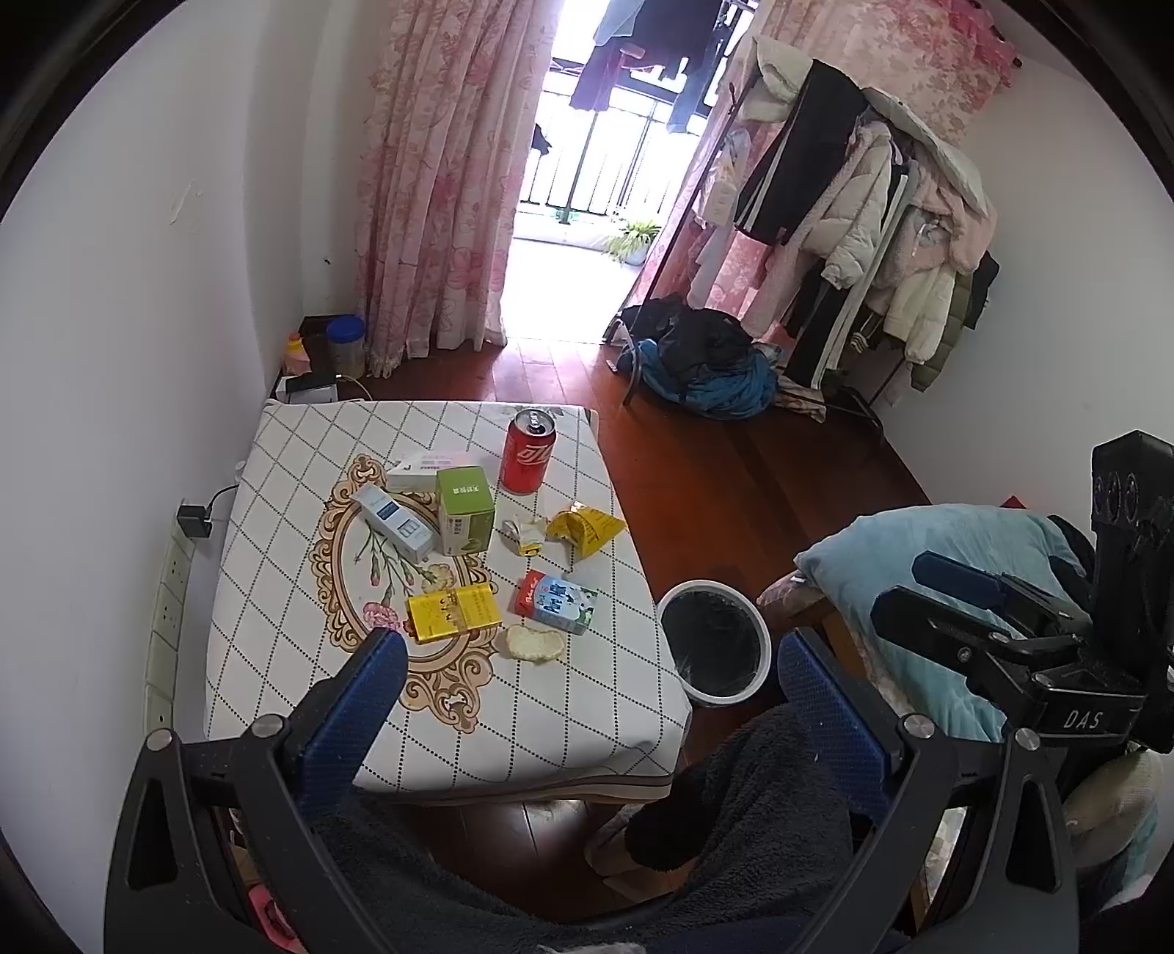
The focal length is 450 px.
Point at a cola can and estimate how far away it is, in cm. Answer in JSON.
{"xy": [527, 461], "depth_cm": 57.4}
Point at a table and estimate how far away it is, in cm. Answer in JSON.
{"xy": [513, 734], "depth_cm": 41.7}
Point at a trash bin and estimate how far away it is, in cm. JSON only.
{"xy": [709, 640], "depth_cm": 88.6}
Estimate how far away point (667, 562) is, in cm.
118.0
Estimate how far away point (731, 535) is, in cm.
130.8
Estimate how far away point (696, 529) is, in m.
1.281
